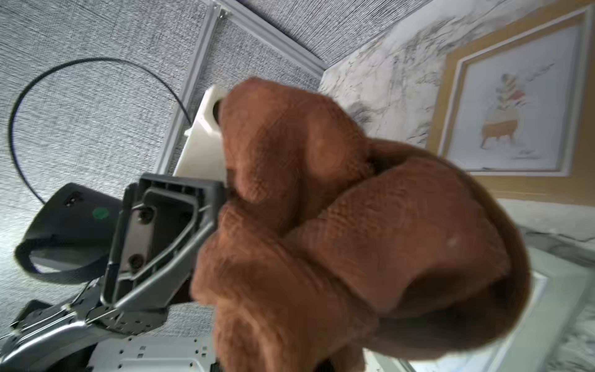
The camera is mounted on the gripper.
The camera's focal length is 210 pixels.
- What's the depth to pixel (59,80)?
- ~51.4 cm
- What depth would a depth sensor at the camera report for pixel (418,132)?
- ~33.2 cm
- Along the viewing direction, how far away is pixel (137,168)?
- ~60.9 cm
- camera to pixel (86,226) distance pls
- ~15.5 cm
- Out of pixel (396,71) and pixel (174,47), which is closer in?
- Pixel (396,71)
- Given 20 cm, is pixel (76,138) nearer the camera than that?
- No
